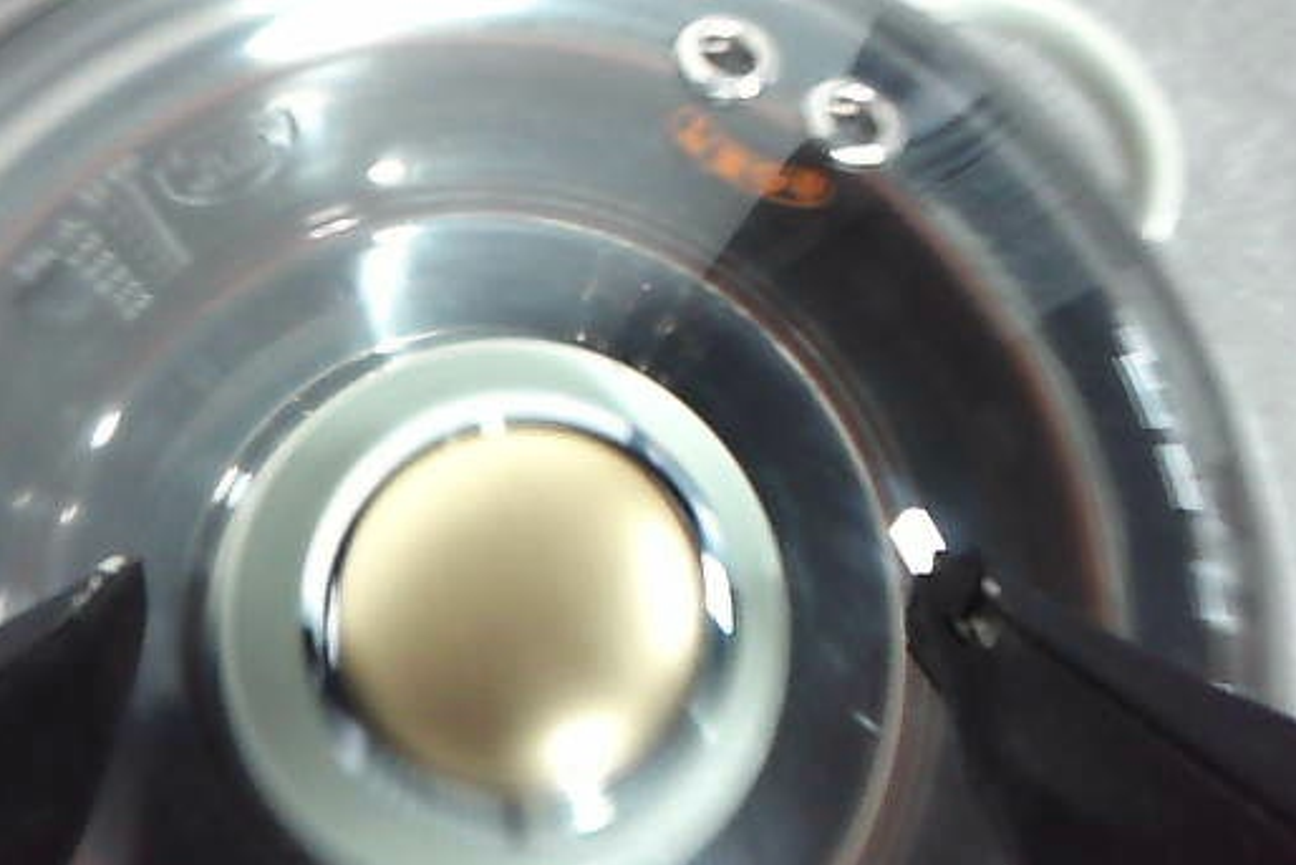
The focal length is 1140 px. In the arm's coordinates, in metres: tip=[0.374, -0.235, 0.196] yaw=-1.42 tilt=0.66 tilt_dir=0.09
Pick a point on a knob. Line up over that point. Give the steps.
Knob: at (513, 611)
Spot straight below the gripper: (535, 593)
Gap right in the picture ≈ -0.002 m
Gap up in the picture ≈ -0.003 m
Picture right, in the arm's axes = (cos(yaw), sin(yaw)) = (cos(-1.42), sin(-1.42)) = (0.150, -0.989)
Picture up, in the arm's axes = (-sin(yaw), cos(yaw)) = (0.989, 0.150)
Move = gap right * picture right + gap up * picture up = -0.002 * (0.150, -0.989) + (-0.003) * (0.989, 0.150) = (-0.003, 0.002) m
Target = tip + move = (0.374, -0.235) + (-0.003, 0.002) = (0.371, -0.233) m
Length of the move = sqrt((-0.003)^2 + 0.002^2) = 0.004 m
Lined up to begin with (within 0.02 m)? 0.004 < 0.02, so yes
